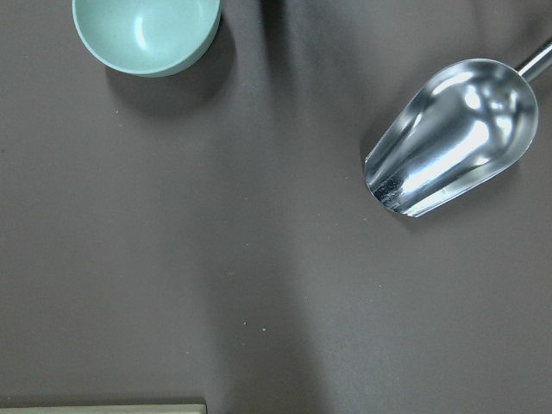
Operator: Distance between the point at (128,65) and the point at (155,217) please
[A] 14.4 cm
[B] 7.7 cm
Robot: [A] 14.4 cm
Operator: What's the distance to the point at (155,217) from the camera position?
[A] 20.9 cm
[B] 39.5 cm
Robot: [B] 39.5 cm
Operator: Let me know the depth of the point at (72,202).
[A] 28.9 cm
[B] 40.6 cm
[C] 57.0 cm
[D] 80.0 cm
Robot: [B] 40.6 cm
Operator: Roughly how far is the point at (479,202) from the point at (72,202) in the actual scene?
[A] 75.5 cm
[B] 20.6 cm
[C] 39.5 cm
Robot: [C] 39.5 cm
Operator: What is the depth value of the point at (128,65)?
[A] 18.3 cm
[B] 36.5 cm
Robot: [B] 36.5 cm
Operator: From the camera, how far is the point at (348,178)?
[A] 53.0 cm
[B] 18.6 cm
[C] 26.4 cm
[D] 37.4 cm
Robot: [D] 37.4 cm
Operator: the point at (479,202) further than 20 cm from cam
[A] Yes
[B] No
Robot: [A] Yes
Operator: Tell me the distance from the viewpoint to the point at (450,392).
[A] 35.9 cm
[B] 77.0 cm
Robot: [A] 35.9 cm
